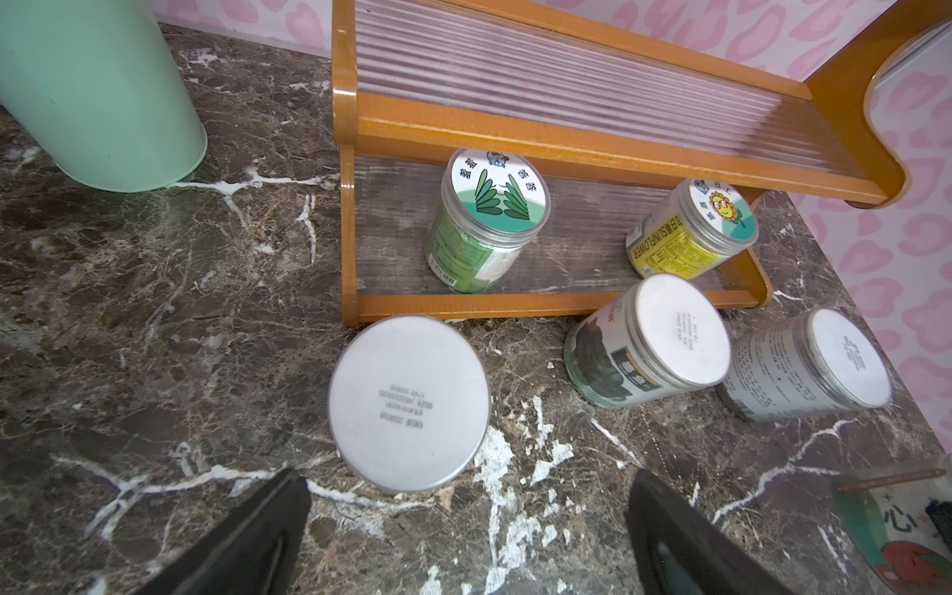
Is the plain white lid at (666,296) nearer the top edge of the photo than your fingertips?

yes

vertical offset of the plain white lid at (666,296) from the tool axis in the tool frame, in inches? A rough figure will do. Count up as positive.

-1

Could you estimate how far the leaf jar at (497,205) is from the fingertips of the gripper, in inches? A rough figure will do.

7

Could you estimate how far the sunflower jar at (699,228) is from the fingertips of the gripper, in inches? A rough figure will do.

13

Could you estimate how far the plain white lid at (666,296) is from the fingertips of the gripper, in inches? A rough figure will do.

9

